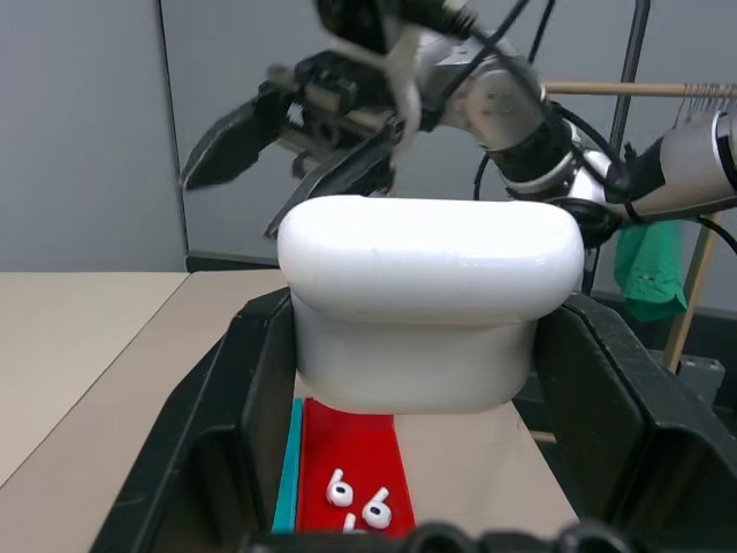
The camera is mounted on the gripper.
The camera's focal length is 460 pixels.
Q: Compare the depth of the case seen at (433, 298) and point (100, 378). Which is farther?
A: point (100, 378)
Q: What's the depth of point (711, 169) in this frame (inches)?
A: 11.4
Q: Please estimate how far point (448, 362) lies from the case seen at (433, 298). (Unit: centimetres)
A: 1.9
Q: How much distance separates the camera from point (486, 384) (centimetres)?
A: 8.9
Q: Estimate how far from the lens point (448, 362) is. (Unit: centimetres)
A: 8.8
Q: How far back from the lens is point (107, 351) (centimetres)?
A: 45.0
